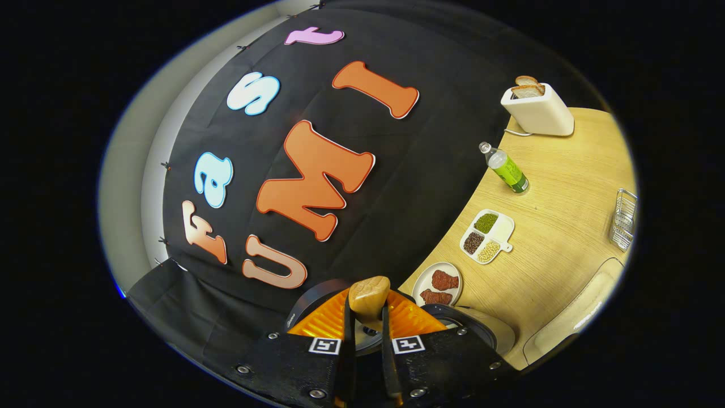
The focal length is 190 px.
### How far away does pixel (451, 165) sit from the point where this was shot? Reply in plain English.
Close to 23.7 inches.

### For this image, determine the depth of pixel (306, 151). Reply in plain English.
Maybe 21.4 inches.

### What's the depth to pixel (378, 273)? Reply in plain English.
Around 29.2 inches.

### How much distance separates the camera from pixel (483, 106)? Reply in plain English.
It's roughly 20.4 inches from the lens.

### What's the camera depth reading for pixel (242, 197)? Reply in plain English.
I'd say 22.7 inches.

